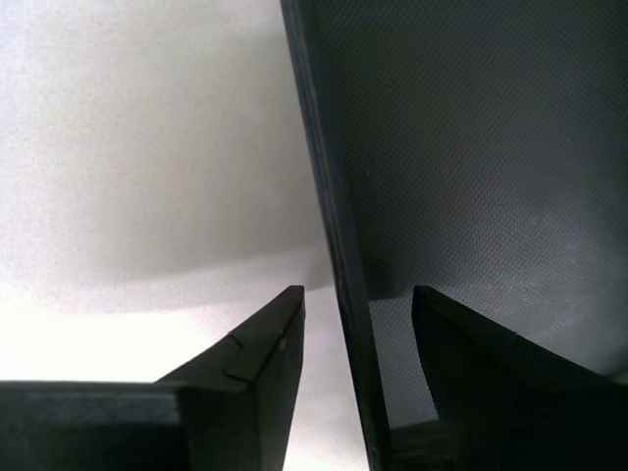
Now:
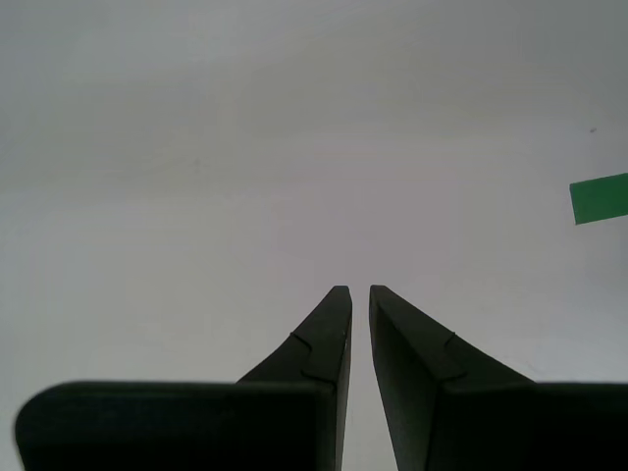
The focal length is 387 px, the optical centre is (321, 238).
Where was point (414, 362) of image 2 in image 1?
on the gripper
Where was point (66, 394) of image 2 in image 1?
on the gripper
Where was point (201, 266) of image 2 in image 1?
out of view
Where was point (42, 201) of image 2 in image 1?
out of view
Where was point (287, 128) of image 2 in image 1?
out of view
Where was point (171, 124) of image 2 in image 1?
out of view
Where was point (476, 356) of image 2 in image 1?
on the gripper
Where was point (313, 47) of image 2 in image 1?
out of view
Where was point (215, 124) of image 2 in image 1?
out of view
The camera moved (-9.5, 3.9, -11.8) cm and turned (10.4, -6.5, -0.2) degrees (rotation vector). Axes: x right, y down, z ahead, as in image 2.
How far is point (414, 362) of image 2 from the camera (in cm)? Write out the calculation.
In image 1: it moves with the camera, so can't triangulate
Depth by eye ~ 6.7 cm
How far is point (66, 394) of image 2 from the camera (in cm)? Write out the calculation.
In image 1: it moves with the camera, so can't triangulate
Depth by eye ~ 3.4 cm
